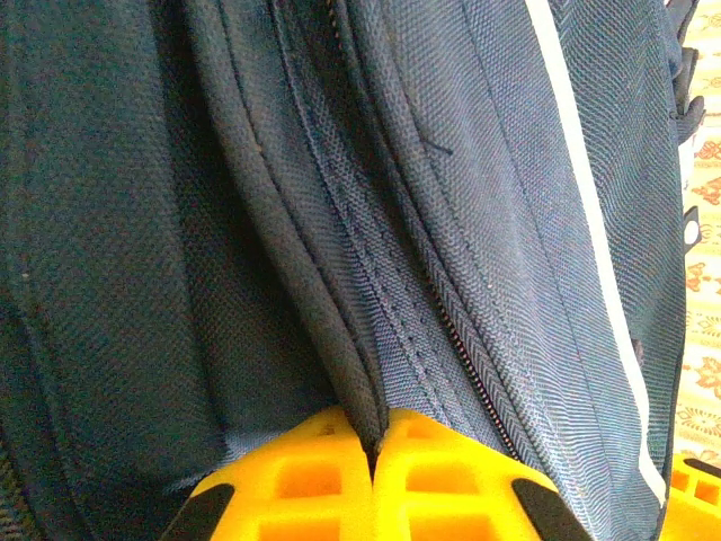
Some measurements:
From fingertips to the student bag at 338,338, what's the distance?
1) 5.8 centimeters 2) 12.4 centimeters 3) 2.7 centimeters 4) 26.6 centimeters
3
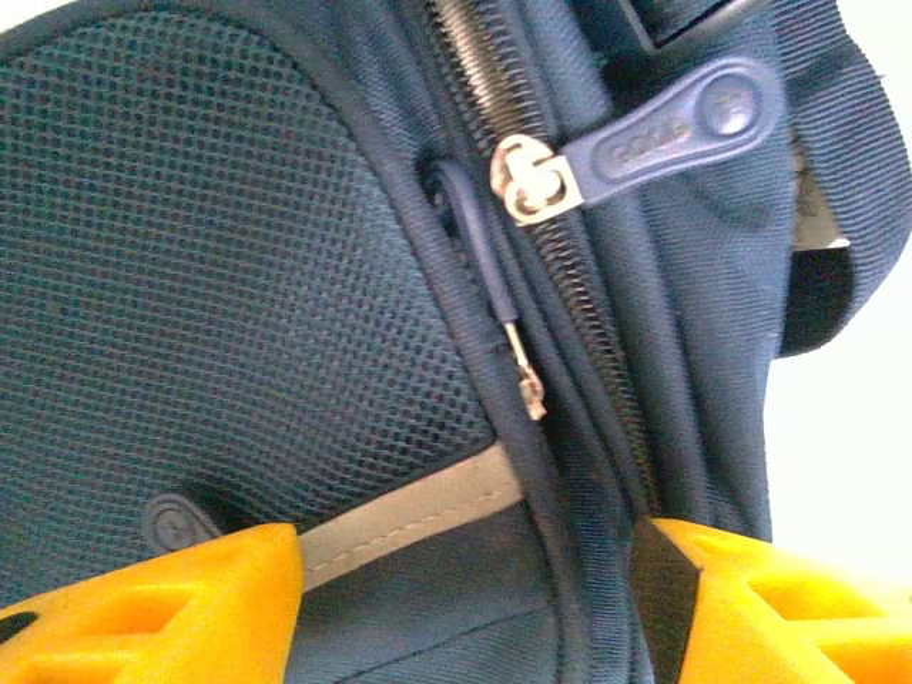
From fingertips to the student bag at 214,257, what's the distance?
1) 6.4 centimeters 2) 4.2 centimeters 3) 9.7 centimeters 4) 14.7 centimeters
1
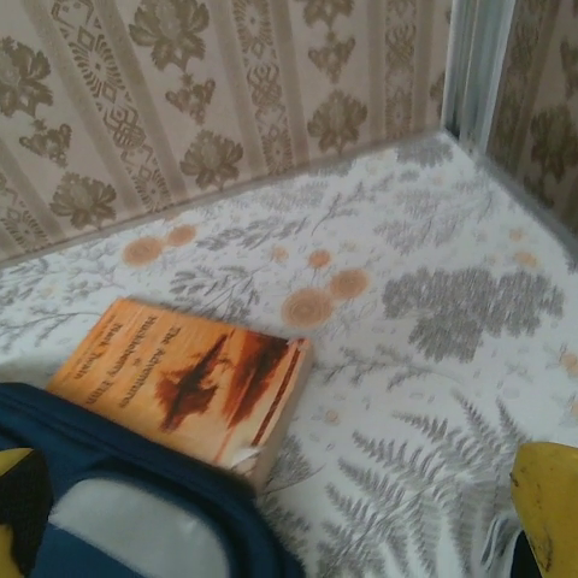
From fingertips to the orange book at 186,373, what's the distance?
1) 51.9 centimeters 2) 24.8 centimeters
2
